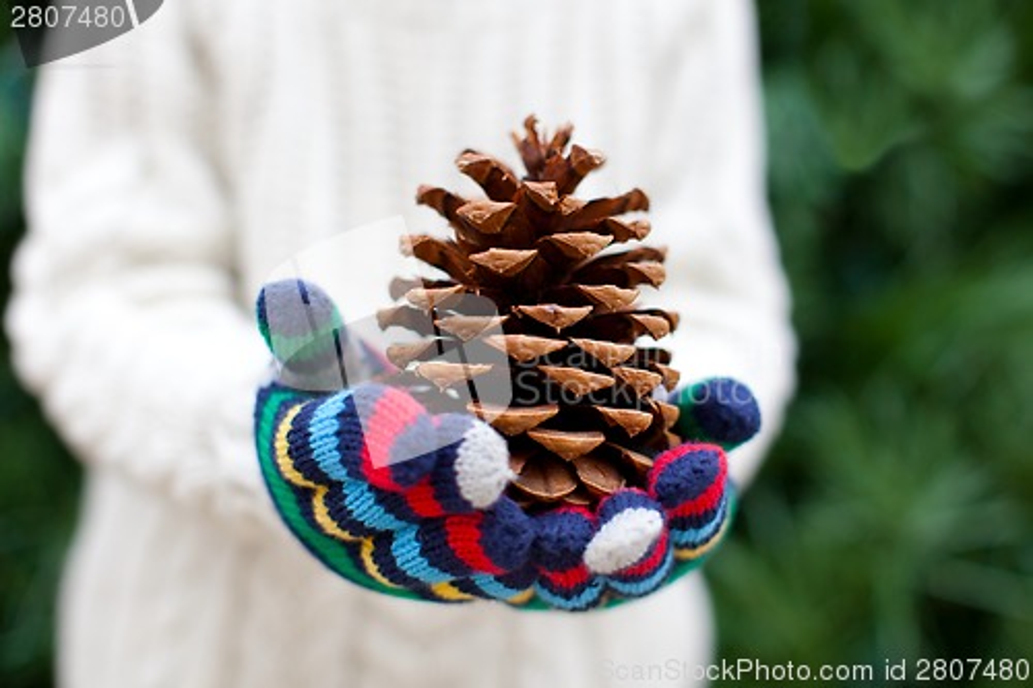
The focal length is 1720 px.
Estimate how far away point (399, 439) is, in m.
0.546
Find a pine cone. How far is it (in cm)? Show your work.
Location: (544, 319)
Opposite edges: (490, 158), (602, 496)
Apparent size = √((602 - 490)² + (496 - 158)²) = 356 px
Real size ≈ 12.0 cm
Distance = focal length × real size / apparent size = 1720 × 12.0 / 356 = 58.0 cm
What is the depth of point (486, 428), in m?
0.547
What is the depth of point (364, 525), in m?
0.573
